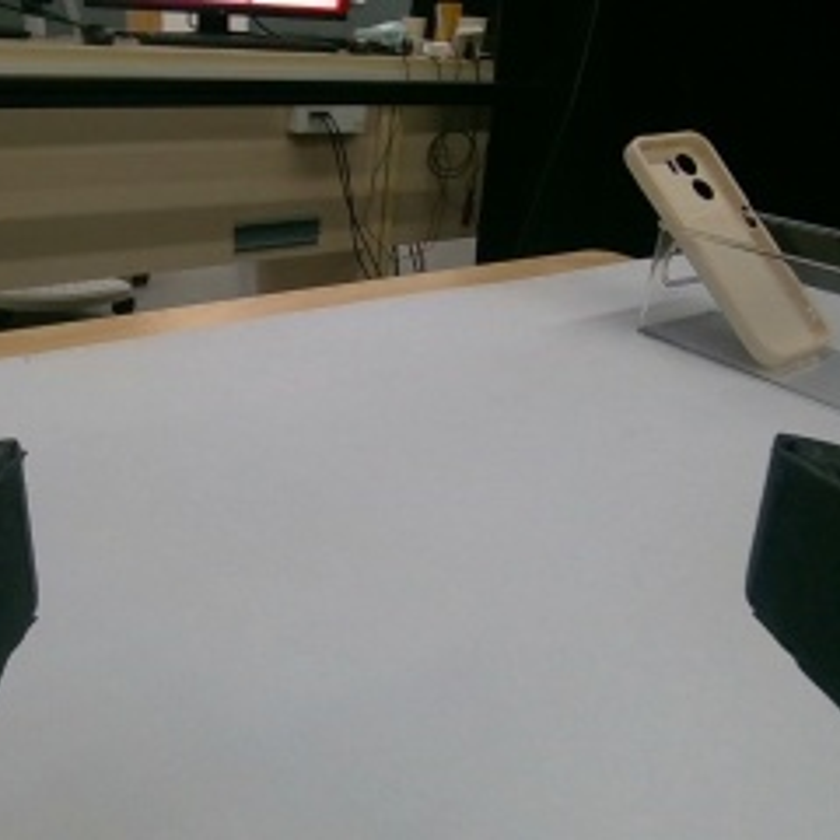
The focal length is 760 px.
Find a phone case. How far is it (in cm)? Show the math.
Location: (680, 173)
Opposite edges: (656, 137), (803, 359)
Span in pixels = sqrt((803 - 656)^2 + (359 - 137)^2) = 266 px
Real span ≈ 17.3 cm
Depth = focal length * real span / span in pixels = 760 * 17.3 / 266 = 49.4 cm
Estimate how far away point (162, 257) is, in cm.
154.2
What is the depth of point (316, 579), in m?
0.263
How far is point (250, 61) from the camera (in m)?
1.405
